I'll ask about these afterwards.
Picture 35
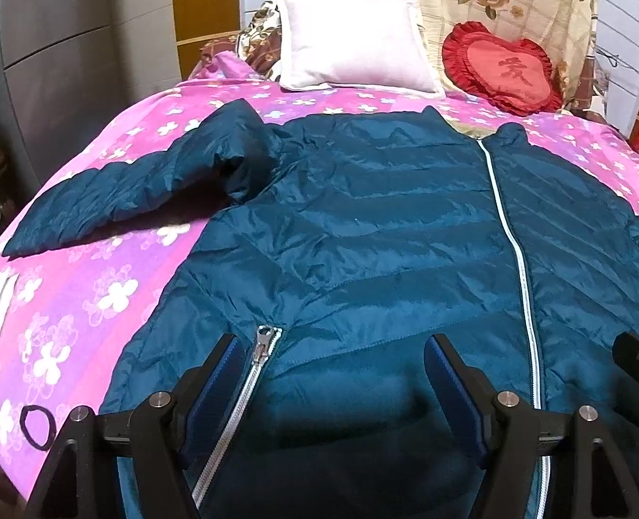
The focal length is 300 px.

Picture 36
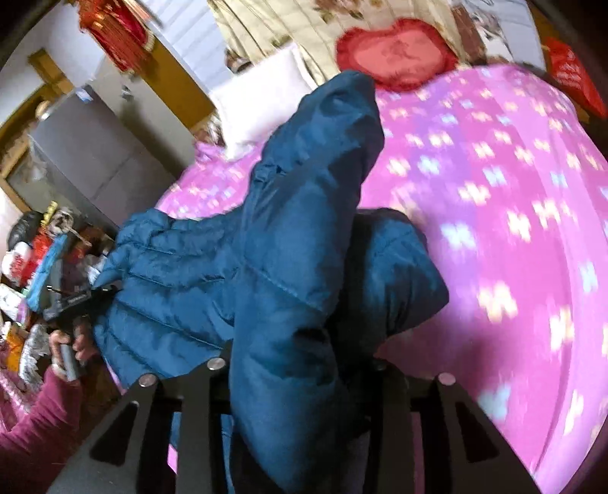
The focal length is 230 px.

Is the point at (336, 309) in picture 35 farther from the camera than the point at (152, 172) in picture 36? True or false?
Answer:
False
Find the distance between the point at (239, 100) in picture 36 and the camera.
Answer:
Approximately 694 millimeters
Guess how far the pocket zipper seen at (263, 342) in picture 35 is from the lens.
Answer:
Approximately 174 millimeters
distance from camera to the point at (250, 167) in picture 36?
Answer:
Approximately 618 millimeters
